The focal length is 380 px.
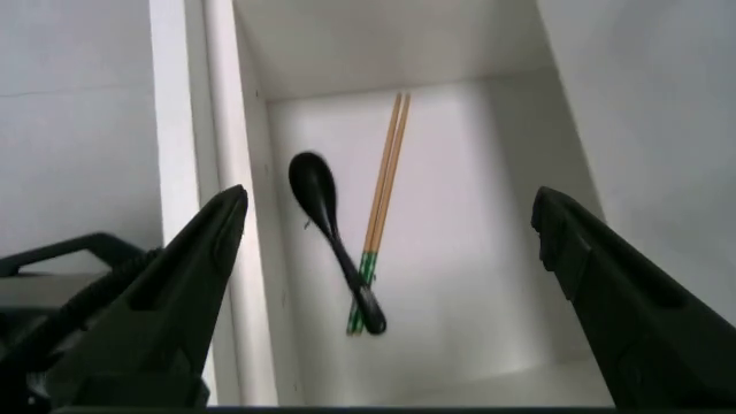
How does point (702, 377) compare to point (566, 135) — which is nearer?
point (702, 377)

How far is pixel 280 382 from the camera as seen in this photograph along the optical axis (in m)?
0.216

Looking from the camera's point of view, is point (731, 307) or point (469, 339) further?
point (469, 339)

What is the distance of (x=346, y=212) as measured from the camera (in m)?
0.350

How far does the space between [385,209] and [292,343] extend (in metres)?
0.142

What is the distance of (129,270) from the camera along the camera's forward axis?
0.449 m

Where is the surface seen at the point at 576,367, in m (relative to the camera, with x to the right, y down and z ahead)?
(0.180, 0.139, 0.317)

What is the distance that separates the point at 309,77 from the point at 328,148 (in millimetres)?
67

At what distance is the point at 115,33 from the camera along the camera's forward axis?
0.757m

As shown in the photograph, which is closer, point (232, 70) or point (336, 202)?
point (232, 70)

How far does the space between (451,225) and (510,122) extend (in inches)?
4.94

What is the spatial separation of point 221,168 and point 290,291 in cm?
15.3

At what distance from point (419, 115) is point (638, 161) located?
236 mm

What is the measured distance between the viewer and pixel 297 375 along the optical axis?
0.960ft

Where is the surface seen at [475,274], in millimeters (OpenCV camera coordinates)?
(101, 64, 346)

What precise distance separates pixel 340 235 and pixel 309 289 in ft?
0.183

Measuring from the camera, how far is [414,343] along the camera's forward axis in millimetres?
329

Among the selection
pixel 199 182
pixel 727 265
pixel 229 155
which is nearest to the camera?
pixel 727 265

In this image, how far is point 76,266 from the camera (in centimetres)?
47.2

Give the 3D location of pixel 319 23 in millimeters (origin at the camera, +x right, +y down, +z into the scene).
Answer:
(-35, -133, 273)

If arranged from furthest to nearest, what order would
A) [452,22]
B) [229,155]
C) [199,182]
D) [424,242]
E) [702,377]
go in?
[424,242]
[452,22]
[229,155]
[199,182]
[702,377]

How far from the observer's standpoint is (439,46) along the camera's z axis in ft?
1.050

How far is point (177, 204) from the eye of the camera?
6.96 inches
